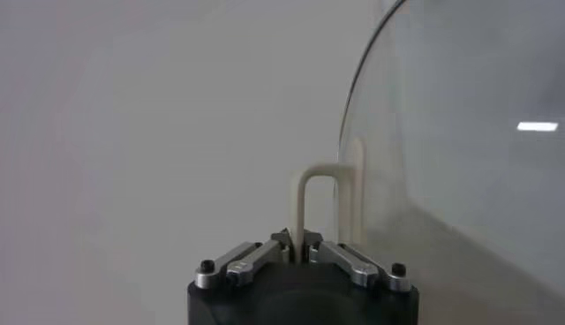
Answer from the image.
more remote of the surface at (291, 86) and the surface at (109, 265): surface at (109, 265)
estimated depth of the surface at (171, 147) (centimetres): 63.2
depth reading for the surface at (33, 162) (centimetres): 62.7
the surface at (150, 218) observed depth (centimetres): 66.8
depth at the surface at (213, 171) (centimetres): 64.1
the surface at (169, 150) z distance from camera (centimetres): 63.4
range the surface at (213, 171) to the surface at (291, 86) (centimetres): 24.8
